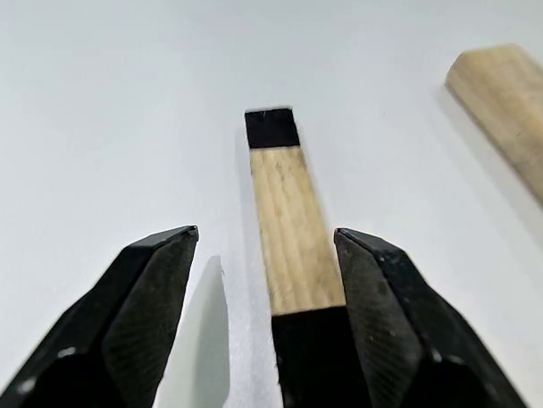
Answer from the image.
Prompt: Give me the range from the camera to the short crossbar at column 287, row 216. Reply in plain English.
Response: The short crossbar at column 287, row 216 is at a depth of 11.7 centimeters.

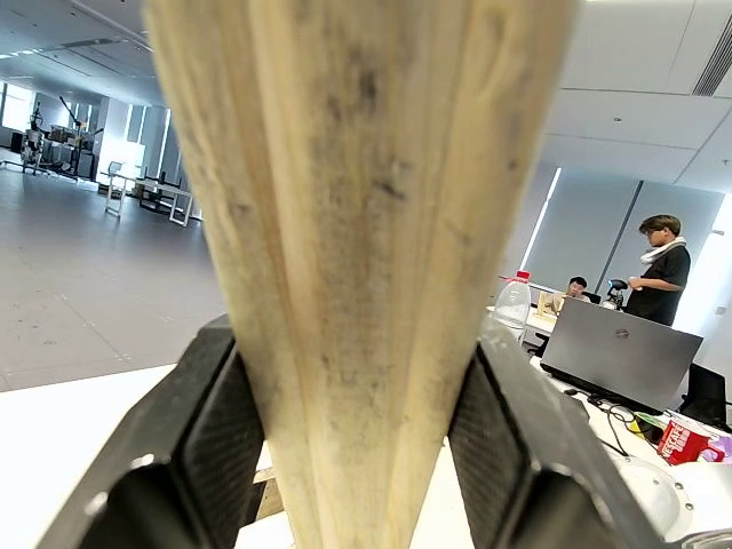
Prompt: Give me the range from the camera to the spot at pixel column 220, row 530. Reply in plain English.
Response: The spot at pixel column 220, row 530 is at a depth of 6.2 centimeters.

